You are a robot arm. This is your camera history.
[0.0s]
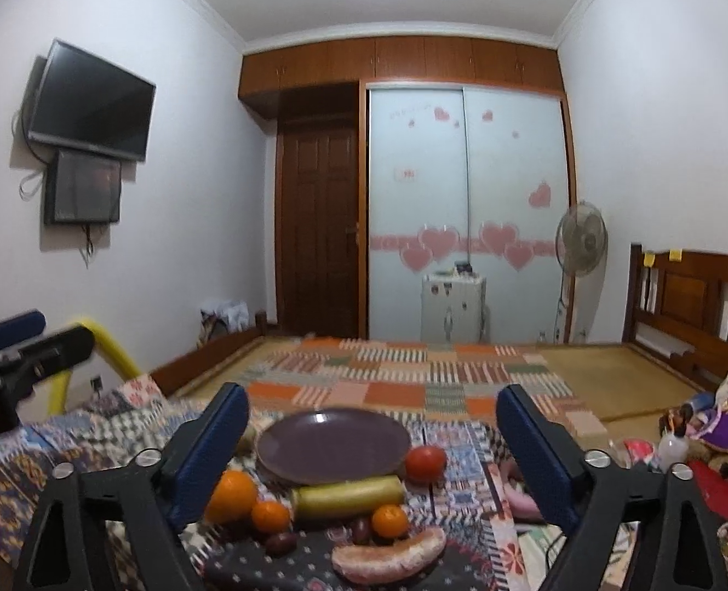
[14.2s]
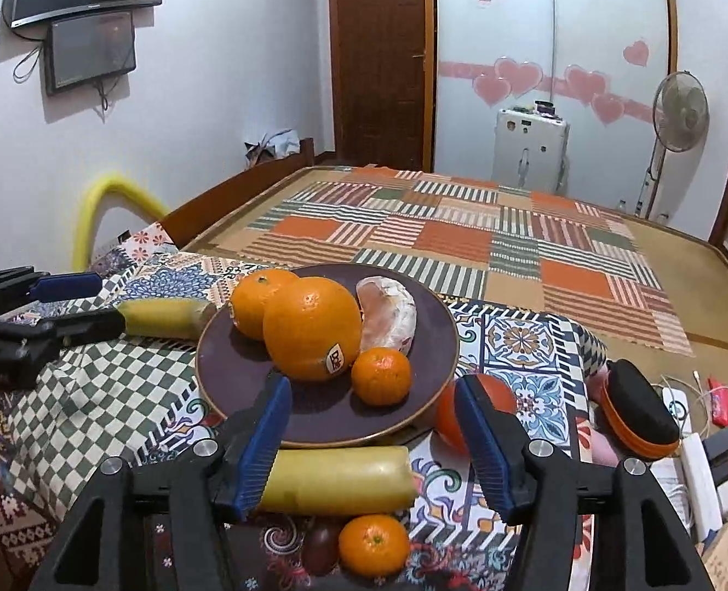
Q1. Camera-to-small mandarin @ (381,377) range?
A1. 19.0 centimeters

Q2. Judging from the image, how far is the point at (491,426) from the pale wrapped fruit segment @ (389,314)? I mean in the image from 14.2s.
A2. 16.8 centimeters

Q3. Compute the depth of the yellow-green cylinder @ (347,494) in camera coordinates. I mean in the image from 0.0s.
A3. 28.2 centimeters

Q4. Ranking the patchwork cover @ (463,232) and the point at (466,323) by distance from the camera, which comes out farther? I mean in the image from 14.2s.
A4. The patchwork cover @ (463,232)

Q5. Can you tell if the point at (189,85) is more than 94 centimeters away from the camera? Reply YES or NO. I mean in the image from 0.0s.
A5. YES

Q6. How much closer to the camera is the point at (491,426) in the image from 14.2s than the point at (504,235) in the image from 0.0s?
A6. 206.6 centimeters

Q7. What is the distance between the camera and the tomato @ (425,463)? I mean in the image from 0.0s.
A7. 32.8 centimeters

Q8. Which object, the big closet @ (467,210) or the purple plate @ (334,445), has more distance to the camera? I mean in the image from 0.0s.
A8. The big closet

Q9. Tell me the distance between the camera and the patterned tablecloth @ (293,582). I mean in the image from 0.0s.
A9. 19.4 centimeters

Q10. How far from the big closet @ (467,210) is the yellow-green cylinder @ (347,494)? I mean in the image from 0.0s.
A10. 217.1 centimeters

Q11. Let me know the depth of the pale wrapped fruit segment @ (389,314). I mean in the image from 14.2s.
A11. 25.0 centimeters

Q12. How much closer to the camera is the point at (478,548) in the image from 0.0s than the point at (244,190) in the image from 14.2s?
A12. 80.3 centimeters

